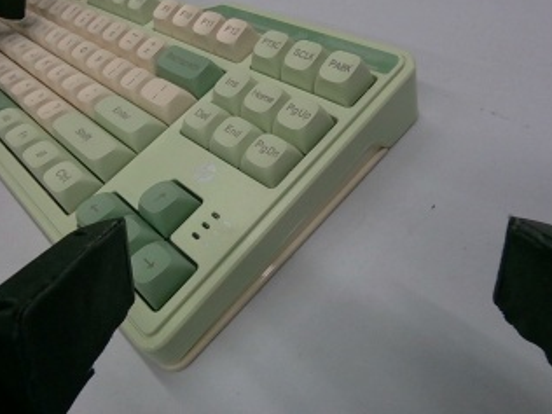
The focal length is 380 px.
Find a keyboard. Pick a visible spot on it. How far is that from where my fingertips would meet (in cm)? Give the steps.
Where the fingertips would meet: pixel (307, 226), depth ≈ 11.2 cm
Keyboard: pixel (170, 114), depth ≈ 16.9 cm
Ahead = object depth - fingertip depth = 16.9 - 11.2 = 5.7 cm
Right of the fingertips ≈ -5.6 cm
Down from the fingertips ≈ -4.7 cm
Distance = √(ahead² + right² + down²) = √(5.7² + (-5.6)² + (-4.7)²) = 9.3 cm
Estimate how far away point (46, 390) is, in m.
0.061
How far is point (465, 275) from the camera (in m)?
0.131
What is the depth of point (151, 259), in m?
0.124
